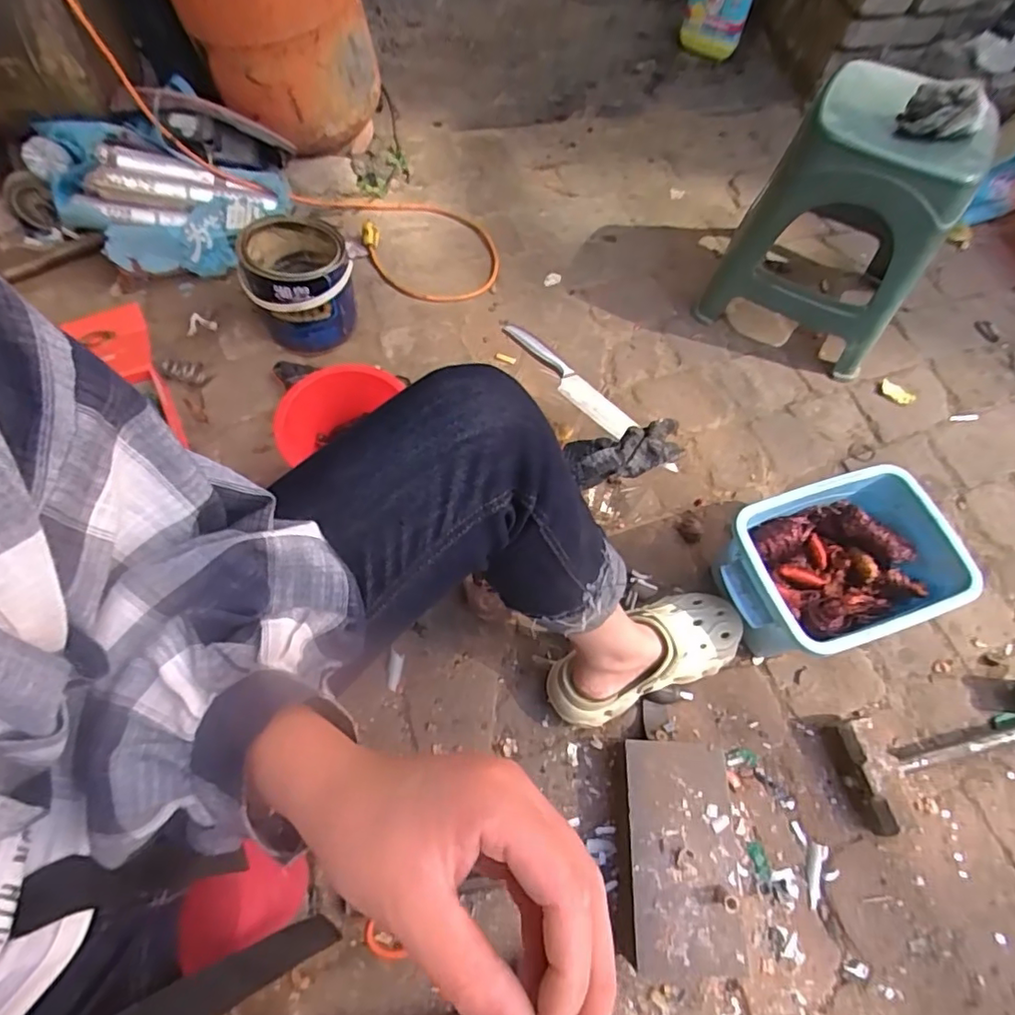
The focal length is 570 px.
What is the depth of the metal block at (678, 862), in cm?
65.1
